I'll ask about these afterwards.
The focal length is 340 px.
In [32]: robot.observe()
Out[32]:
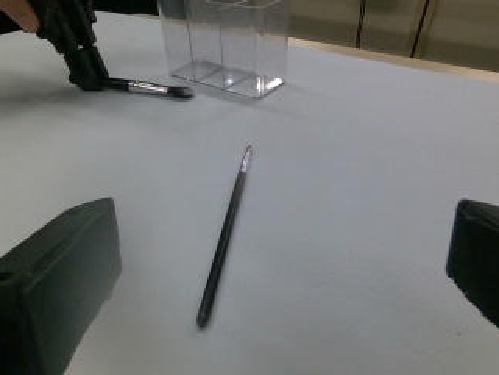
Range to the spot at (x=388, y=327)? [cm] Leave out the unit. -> 15.5
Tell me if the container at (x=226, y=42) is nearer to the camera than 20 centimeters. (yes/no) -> No.
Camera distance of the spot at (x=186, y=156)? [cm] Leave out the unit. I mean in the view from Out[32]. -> 26.3
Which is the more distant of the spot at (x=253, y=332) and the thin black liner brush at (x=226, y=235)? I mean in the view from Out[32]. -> thin black liner brush at (x=226, y=235)
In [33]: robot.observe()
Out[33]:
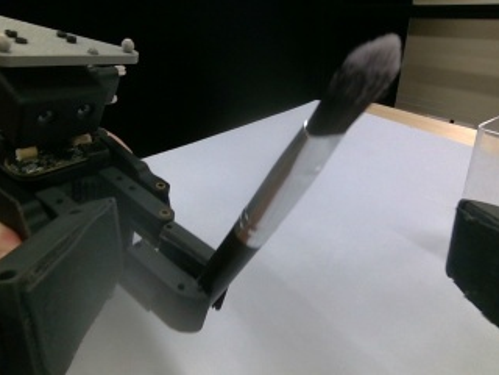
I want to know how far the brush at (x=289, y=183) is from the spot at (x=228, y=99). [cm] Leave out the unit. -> 86.6
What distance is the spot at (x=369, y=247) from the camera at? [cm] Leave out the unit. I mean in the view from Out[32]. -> 19.1
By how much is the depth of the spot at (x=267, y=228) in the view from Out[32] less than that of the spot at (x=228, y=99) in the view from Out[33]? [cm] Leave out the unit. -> 71.9
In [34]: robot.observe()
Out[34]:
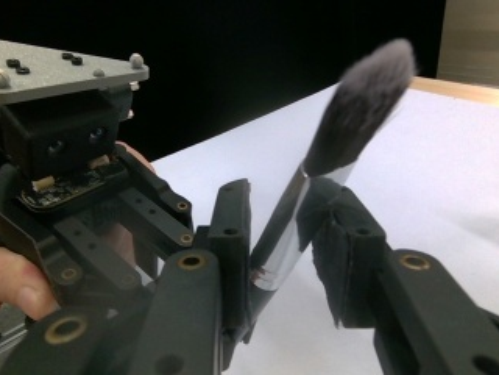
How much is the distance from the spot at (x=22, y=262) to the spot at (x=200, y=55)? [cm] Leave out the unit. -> 73.5
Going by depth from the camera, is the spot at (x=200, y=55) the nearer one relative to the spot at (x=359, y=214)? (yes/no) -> No.
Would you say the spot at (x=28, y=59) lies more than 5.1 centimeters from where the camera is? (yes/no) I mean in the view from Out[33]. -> Yes.
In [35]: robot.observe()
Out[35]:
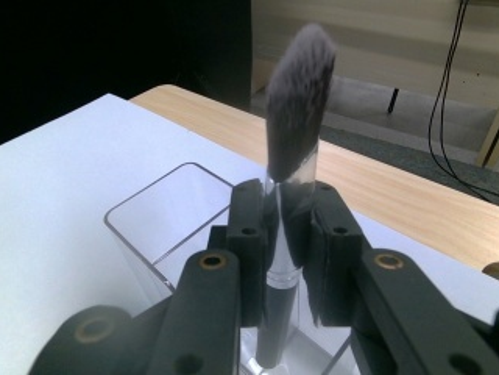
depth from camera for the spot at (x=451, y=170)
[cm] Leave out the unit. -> 134.0
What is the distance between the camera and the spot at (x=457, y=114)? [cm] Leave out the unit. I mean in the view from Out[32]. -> 30.8
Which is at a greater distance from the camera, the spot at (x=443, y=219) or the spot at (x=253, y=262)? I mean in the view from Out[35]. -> spot at (x=443, y=219)
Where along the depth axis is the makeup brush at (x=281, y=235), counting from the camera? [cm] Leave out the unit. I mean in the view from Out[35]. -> 8.5
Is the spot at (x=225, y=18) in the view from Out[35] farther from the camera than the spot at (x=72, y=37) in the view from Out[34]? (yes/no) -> Yes.
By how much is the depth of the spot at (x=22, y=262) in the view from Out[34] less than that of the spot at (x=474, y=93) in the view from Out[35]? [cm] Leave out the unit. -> 102.4
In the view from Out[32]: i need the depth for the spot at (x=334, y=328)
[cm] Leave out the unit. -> 15.5
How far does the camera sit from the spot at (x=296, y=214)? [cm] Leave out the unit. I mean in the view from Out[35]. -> 8.3
